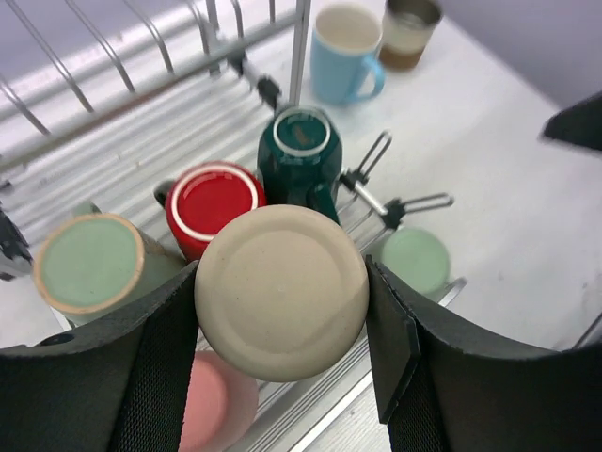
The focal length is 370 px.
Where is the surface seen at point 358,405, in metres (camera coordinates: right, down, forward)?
(0.053, 0.179, 0.370)

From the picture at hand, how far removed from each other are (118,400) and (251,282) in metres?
0.059

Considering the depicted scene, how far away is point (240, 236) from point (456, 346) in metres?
0.085

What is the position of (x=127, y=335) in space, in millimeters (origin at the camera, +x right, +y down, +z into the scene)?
(-40, 24, 81)

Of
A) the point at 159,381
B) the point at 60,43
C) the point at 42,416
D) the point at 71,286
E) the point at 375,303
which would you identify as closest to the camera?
the point at 42,416

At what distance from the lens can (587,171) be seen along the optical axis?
20.14 inches

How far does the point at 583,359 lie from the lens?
1.64 inches

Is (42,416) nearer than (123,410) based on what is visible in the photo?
Yes

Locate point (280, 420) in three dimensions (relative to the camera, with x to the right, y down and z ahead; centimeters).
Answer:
(-2.6, 18.8, 35.9)

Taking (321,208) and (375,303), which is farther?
(321,208)

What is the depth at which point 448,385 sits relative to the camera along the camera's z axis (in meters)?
0.073

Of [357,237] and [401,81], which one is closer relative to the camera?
[357,237]

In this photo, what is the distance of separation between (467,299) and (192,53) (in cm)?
49.9

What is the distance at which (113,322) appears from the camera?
9.2 cm

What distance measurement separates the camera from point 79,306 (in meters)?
0.239

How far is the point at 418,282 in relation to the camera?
26.3cm

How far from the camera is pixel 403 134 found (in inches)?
19.92

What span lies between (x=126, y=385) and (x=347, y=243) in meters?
0.083

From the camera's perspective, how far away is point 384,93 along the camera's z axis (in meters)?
0.532

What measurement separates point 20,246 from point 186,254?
155 millimetres

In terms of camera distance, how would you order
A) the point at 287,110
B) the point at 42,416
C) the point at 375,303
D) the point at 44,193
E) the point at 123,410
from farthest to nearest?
the point at 44,193 > the point at 287,110 > the point at 375,303 > the point at 123,410 > the point at 42,416

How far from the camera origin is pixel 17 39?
491 millimetres

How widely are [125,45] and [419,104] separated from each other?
0.435 metres
